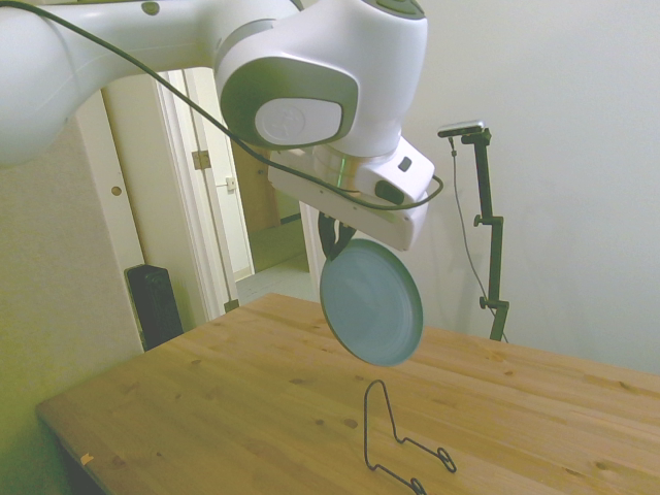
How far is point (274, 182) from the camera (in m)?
0.512
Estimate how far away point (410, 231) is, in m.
0.446
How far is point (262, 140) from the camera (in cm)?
33.4
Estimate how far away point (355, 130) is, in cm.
36.8
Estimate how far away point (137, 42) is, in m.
0.362
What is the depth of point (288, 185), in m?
0.503
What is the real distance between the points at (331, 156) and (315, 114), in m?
0.080
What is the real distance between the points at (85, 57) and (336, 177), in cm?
24.1
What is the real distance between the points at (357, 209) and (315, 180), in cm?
6.0
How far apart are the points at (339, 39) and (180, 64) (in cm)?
17.7
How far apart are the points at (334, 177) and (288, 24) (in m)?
0.152
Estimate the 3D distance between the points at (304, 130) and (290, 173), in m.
0.157
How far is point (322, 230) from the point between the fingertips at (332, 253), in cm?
5.4
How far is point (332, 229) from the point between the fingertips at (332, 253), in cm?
6.3
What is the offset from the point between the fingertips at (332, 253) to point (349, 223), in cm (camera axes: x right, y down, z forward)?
2.0, -3.8, -7.9
